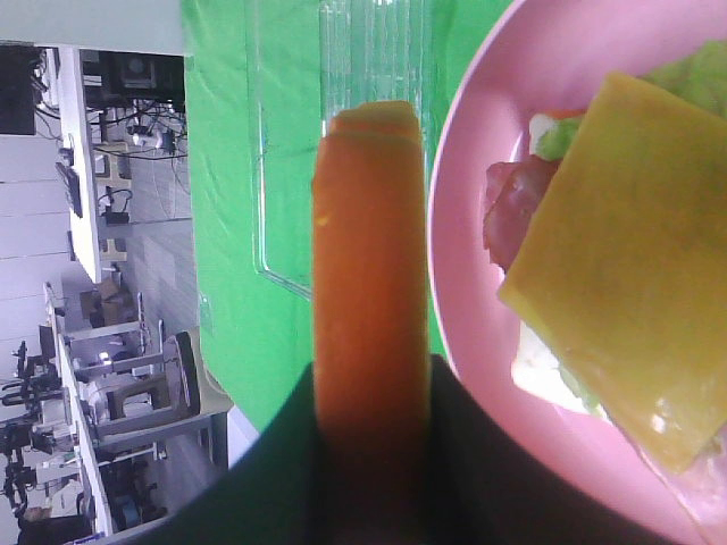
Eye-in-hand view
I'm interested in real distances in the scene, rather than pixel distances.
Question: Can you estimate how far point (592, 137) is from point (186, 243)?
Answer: They're about 3423 mm apart.

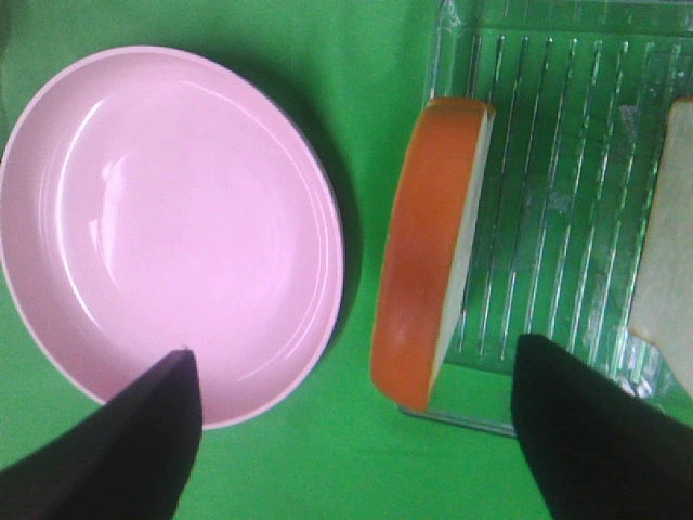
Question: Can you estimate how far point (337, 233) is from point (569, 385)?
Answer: They're about 195 mm apart.

